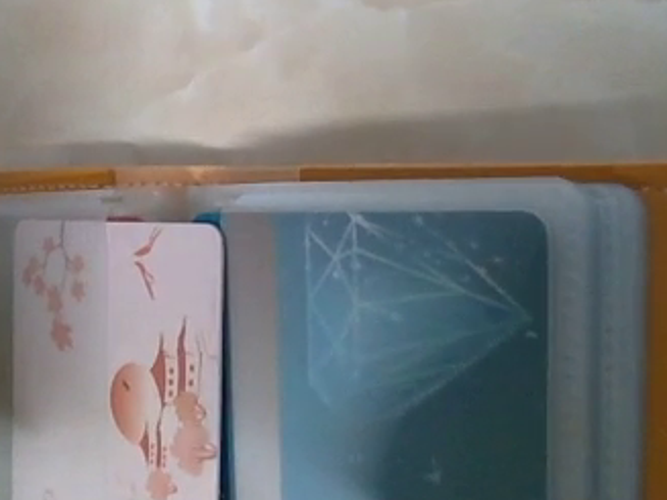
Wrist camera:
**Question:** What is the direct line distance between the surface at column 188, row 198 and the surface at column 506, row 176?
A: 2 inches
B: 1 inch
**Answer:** A

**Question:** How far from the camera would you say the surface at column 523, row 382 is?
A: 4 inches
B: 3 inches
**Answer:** A

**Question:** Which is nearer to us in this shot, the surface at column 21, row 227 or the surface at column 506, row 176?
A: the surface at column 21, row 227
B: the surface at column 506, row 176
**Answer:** B

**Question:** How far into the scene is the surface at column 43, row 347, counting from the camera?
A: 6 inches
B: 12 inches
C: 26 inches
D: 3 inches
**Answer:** A

